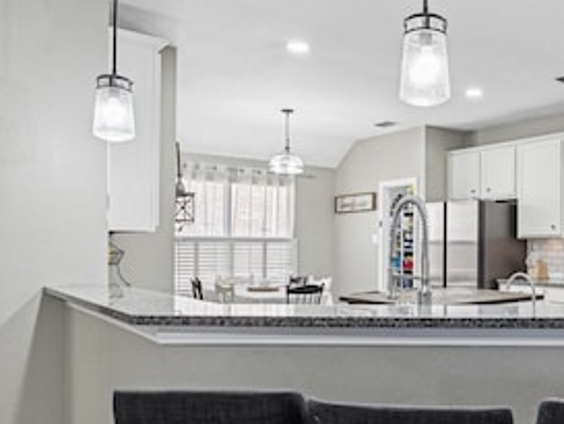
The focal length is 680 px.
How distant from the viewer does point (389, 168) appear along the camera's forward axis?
25.4 ft

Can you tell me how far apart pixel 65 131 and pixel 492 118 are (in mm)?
4619

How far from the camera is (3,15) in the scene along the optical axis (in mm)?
3303

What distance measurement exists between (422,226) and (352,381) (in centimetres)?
62

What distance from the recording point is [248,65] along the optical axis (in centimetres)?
535

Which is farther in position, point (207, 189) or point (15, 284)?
point (207, 189)

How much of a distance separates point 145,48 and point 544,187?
3866 millimetres

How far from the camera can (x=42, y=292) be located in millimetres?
3271

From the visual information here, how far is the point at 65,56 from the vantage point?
11.2ft

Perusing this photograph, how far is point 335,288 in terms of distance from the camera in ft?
29.1

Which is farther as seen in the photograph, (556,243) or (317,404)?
(556,243)

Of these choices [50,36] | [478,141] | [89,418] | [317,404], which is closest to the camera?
[317,404]

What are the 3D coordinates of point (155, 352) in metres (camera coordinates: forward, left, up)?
(2.00, 0.35, -0.40)

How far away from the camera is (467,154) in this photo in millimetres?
7064

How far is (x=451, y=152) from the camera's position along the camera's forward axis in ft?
24.0

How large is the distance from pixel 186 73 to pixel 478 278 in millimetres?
3135

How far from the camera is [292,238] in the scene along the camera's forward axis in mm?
8674

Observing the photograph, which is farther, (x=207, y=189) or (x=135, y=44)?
(x=207, y=189)

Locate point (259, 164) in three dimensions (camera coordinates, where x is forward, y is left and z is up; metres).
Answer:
(8.67, 0.23, 0.57)

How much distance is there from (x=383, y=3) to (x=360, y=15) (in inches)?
9.7

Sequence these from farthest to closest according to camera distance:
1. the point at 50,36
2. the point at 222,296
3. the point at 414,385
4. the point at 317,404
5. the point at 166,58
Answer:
the point at 222,296, the point at 166,58, the point at 50,36, the point at 414,385, the point at 317,404

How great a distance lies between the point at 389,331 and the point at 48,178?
2.10m

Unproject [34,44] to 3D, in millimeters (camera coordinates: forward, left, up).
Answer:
(3356, 1052, 719)
